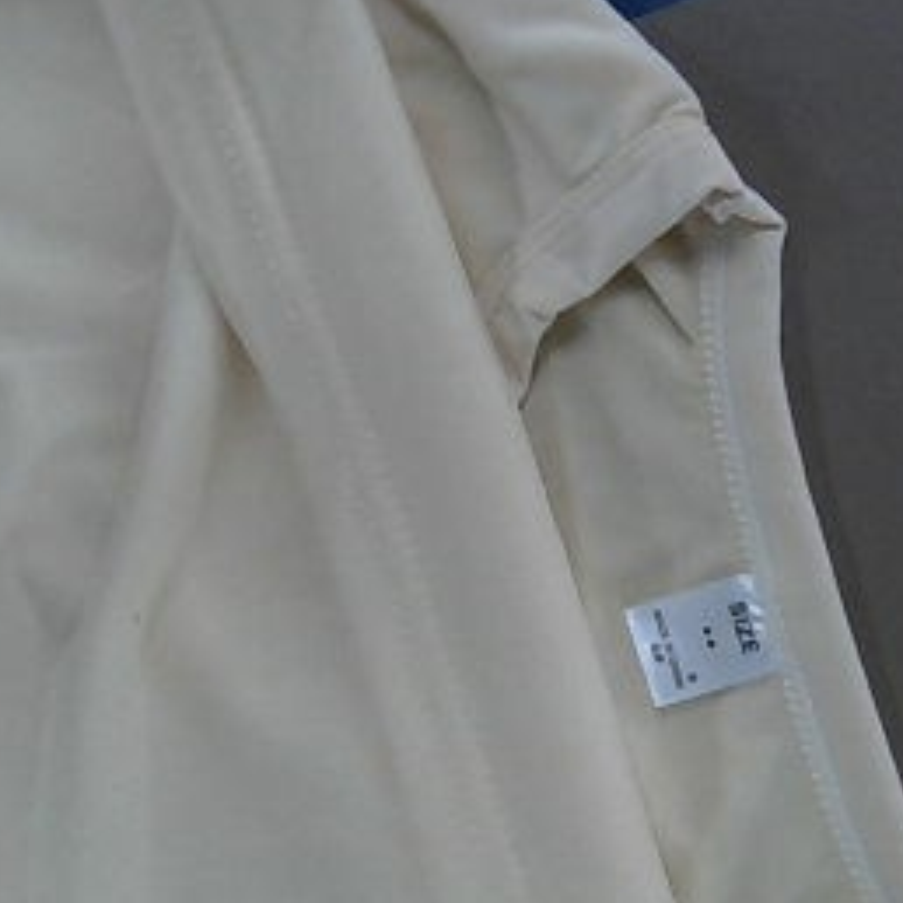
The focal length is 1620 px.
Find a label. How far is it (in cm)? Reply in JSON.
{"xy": [705, 638], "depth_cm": 31.2}
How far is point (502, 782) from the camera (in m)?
0.311
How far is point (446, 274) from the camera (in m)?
0.302
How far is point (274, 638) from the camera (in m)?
0.336
